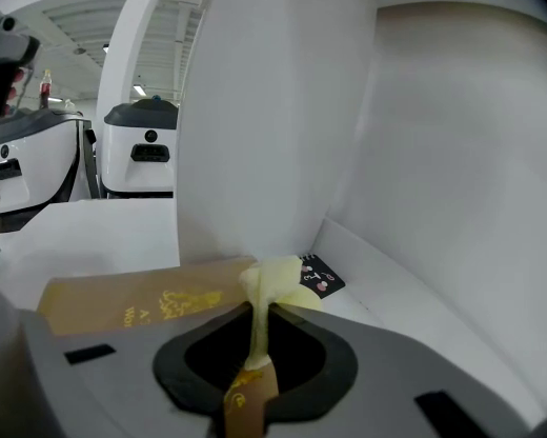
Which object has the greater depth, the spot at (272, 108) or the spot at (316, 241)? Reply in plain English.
The spot at (316, 241) is the farther one.
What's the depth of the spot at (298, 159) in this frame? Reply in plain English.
Its depth is about 18.4 cm.
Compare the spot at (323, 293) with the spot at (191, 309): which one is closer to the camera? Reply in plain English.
The spot at (191, 309), I think.
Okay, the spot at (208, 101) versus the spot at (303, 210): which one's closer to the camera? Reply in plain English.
The closer one is the spot at (208, 101).
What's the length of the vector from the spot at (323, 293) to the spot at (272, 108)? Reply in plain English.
Best guess: 23.3 cm.
